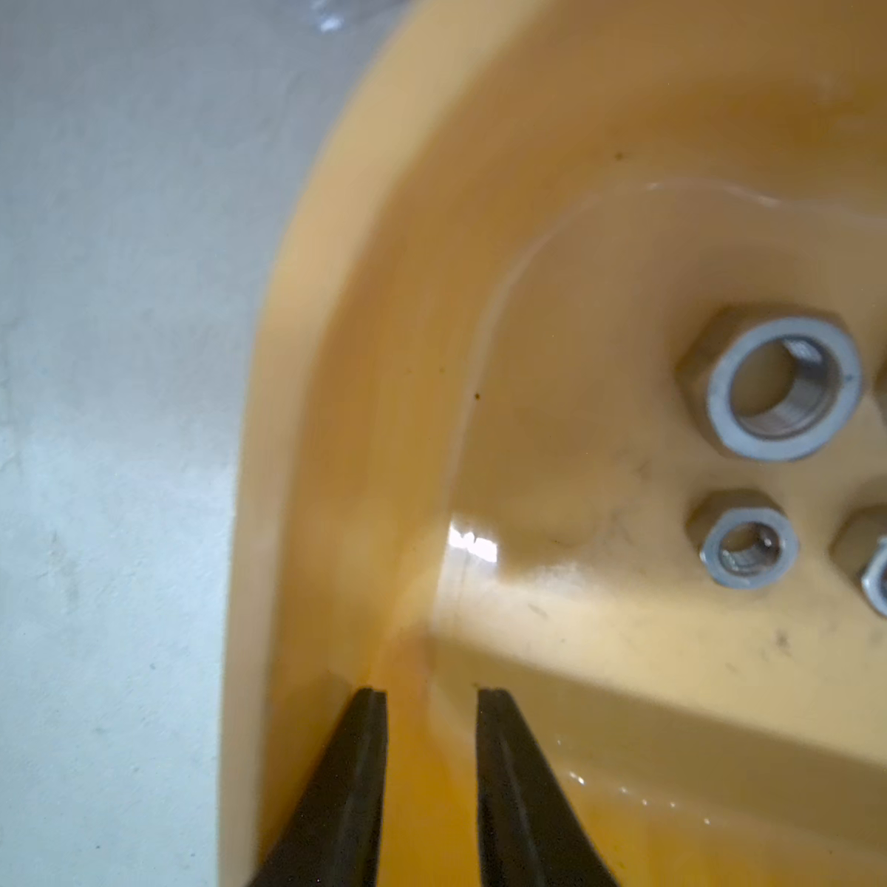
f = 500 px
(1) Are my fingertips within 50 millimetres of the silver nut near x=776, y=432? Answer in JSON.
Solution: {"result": false}
